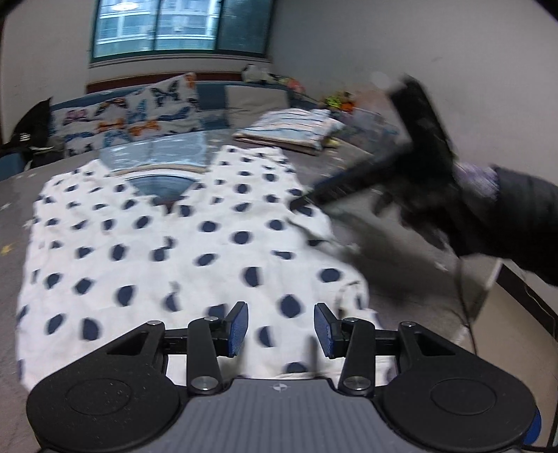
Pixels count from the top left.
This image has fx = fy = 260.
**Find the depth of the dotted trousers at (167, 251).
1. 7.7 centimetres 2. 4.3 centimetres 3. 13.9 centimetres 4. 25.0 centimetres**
4.

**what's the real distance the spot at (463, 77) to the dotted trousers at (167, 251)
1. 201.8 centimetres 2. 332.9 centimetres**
1.

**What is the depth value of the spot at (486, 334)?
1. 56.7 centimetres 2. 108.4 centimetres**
2.

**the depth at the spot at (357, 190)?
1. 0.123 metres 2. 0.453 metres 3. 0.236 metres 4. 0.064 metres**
3.

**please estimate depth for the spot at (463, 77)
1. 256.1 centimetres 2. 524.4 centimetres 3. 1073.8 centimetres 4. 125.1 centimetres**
4.

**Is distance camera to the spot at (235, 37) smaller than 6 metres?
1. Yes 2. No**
1.

